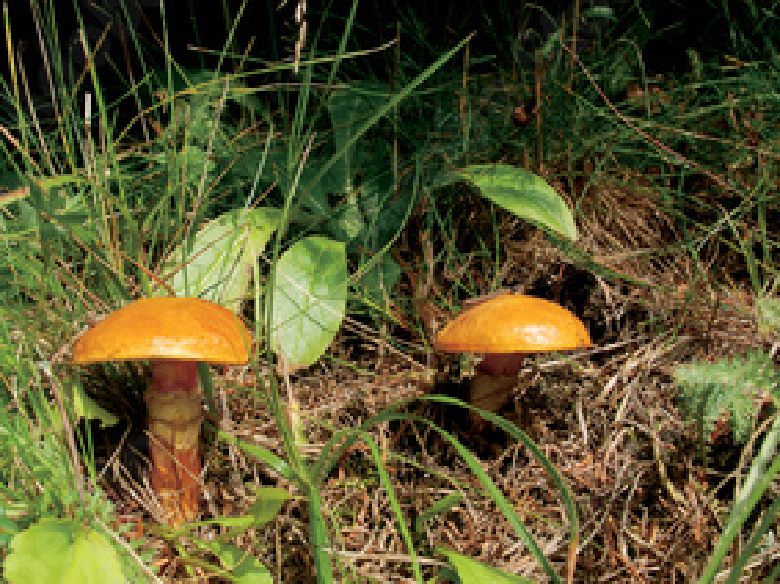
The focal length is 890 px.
Prompt: depth of pixel (216, 263) relative to the brown mushroom stem seen at (175, 436), how much more
Measure in cm. A rough figure will do. Use a full sentence.
Response: The depth of pixel (216, 263) exceeds that of the brown mushroom stem seen at (175, 436) by 7 centimeters.

Prompt: I wonder if pixel (624, 376) is further away from the camera than the orange mushroom cap seen at (166, 334). Write 1 for yes and 0 for no.
Response: 1

Prompt: i need the depth for pixel (571, 163)
Measure in cm. A rough figure will do. Use a full sentence.
Response: Measured from the camera, pixel (571, 163) is 50 centimeters away.

Prompt: I'd like the distance from the camera to pixel (301, 348). Measure in cm. A rough figure will do. Use a full sentence.
Response: Pixel (301, 348) is at a depth of 42 centimeters.

